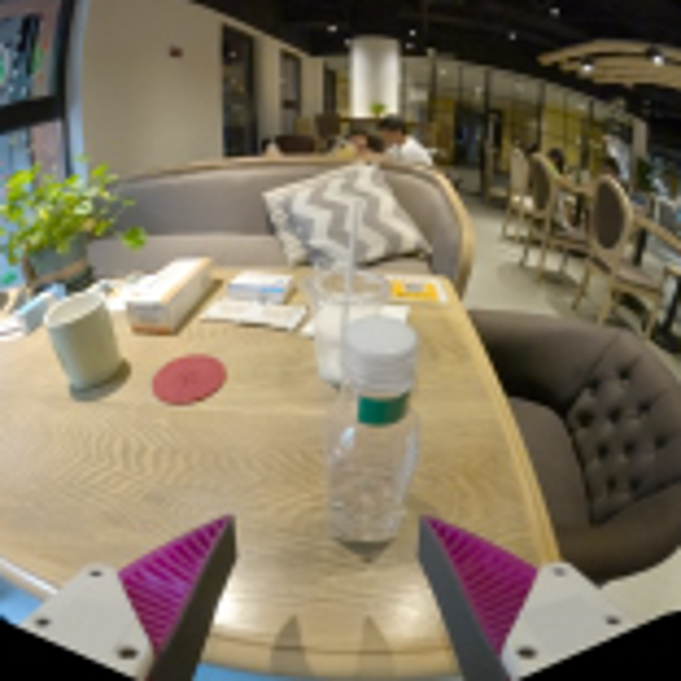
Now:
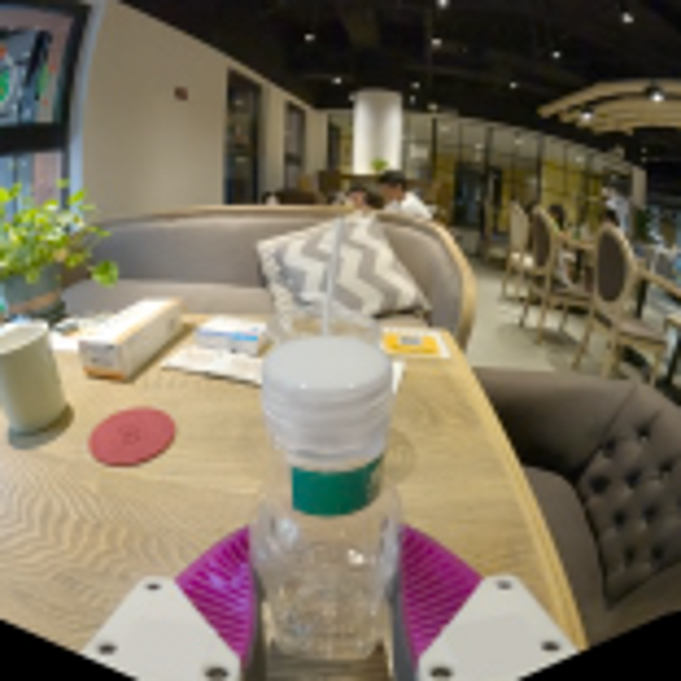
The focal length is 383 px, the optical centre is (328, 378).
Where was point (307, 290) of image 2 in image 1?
[315, 237]
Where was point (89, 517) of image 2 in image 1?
[165, 446]
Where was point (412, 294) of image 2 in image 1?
[414, 239]
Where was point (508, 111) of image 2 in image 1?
[508, 58]
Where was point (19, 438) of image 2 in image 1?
[82, 393]
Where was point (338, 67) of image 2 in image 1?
[333, 16]
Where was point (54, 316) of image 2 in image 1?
[85, 281]
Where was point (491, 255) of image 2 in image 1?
[491, 194]
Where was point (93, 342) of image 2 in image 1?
[141, 303]
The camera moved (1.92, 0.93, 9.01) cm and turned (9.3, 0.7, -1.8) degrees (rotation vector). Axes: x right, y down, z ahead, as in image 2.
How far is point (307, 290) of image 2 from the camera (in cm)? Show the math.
In image 1: (315, 237)
Lens distortion: too large to triangulate
Depth by eye ~ 119.2 cm
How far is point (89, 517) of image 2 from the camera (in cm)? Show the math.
In image 1: (165, 446)
Lens distortion: too large to triangulate
Depth by eye ~ 23.5 cm
